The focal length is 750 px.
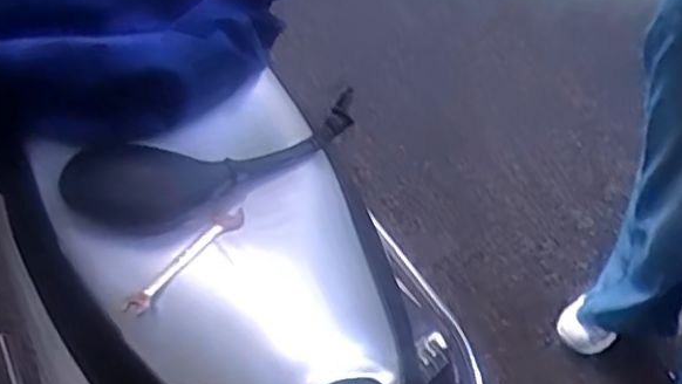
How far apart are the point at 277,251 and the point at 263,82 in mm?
186

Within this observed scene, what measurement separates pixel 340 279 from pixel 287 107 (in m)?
0.212

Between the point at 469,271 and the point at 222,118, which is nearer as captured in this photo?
the point at 222,118

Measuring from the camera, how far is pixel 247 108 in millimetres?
827

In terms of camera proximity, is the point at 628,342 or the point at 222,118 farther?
the point at 628,342

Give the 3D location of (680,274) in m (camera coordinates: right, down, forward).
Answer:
(0.545, 0.133, 1.204)

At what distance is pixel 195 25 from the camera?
2.387 ft

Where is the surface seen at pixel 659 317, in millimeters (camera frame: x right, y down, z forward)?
(537, 213, 1265)

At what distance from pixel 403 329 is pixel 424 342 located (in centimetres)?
5.0

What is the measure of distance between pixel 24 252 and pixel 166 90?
265 millimetres

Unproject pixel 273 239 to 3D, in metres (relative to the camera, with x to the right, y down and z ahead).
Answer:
(-0.073, 0.052, 0.816)

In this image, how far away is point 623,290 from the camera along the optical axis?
126.5 centimetres

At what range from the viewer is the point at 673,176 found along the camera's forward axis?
43.23 inches

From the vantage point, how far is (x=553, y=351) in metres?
1.444

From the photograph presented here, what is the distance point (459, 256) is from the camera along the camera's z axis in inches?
59.09

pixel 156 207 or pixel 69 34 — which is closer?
pixel 69 34

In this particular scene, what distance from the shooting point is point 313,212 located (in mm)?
823

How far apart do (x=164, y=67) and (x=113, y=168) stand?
0.121 m

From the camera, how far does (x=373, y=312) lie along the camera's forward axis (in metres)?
0.927

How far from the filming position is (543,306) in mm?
1541

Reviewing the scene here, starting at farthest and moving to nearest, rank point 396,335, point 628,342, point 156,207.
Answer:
point 628,342
point 396,335
point 156,207

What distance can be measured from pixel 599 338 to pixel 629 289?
0.446ft

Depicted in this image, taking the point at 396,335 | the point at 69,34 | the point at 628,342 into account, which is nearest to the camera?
the point at 69,34
